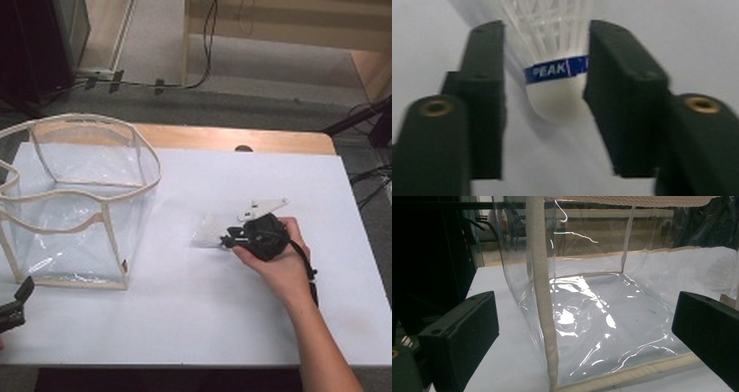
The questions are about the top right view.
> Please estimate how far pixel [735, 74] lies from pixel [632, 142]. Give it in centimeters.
9.9 centimeters or so.
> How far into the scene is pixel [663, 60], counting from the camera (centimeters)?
About 16.1 centimeters.
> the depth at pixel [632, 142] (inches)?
About 3.3 inches.
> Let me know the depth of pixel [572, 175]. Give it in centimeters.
The camera is 14.3 centimeters from pixel [572, 175].
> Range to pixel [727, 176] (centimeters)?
It's roughly 6.1 centimeters from the lens.
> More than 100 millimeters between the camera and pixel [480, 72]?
no
